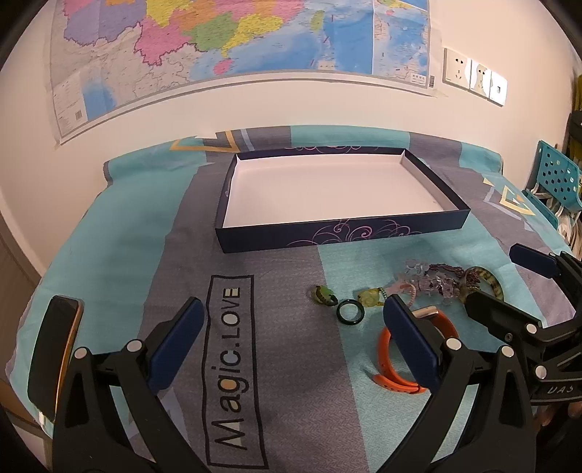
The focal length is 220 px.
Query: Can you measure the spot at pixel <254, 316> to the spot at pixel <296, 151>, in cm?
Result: 26.4cm
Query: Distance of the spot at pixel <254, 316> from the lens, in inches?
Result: 6.5in
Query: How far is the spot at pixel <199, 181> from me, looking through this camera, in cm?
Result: 32.5cm
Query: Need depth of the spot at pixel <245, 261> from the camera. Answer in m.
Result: 0.208m
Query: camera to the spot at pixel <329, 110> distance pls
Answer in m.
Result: 0.380m
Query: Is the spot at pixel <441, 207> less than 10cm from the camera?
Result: Nope
